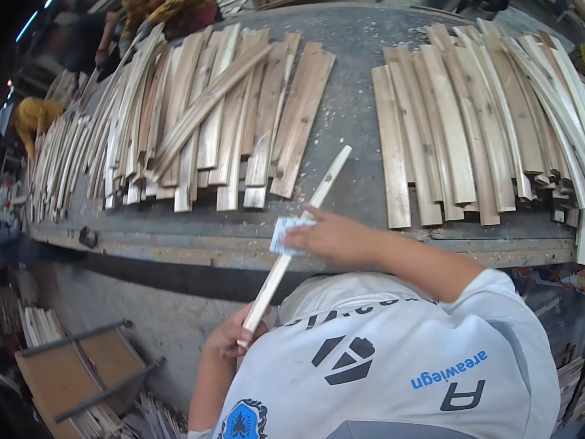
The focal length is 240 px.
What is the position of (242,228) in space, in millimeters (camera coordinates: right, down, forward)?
(-125, 22, 596)

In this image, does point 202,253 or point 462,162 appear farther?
point 202,253

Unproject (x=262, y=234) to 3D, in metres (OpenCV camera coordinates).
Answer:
(-0.072, 0.035, 0.582)

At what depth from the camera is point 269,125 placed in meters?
0.56

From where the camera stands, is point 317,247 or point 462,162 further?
point 462,162

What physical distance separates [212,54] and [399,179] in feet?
1.92

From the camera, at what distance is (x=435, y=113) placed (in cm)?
45.8

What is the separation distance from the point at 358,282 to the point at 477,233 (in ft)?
1.16

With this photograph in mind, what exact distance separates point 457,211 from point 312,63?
547mm

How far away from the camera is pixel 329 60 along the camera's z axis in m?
0.59

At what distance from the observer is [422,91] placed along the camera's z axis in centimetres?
47.7

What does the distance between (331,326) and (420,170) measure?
41.5 centimetres

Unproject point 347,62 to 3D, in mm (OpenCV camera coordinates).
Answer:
(141, -474, 606)

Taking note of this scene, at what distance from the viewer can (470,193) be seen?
16.19 inches

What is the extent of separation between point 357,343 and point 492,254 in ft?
1.66

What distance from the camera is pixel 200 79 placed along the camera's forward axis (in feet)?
1.70

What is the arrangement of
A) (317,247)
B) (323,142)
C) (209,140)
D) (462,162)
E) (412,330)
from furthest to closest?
(323,142) > (209,140) > (462,162) > (317,247) > (412,330)

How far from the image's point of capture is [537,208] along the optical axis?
408mm

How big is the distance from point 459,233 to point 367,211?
0.23 m

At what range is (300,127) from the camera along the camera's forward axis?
0.56m

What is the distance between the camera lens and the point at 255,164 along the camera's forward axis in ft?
1.81

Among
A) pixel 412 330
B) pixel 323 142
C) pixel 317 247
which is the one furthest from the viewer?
pixel 323 142
